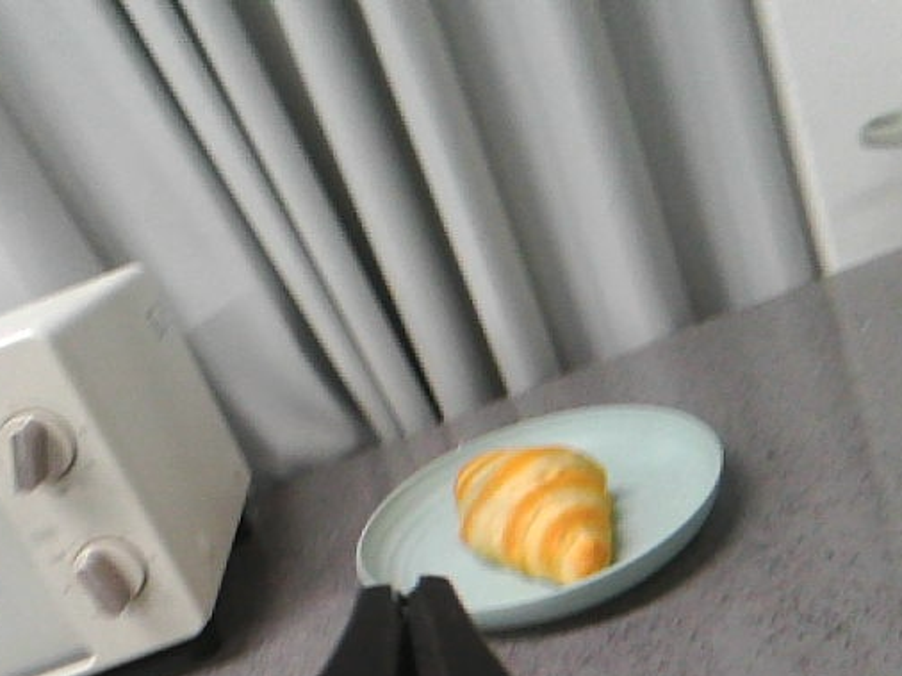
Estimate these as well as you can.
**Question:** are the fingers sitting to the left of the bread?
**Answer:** yes

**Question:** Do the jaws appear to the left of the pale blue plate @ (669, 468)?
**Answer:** yes

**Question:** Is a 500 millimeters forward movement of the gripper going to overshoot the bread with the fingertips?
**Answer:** yes

